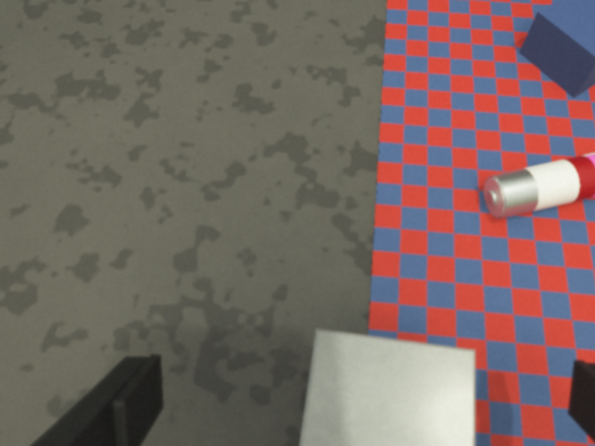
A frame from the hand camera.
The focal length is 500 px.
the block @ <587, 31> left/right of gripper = right
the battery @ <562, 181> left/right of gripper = right
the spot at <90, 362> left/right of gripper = left
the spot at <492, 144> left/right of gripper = right
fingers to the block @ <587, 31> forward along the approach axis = 3.6 inches
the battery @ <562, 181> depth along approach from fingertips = 2.3 inches
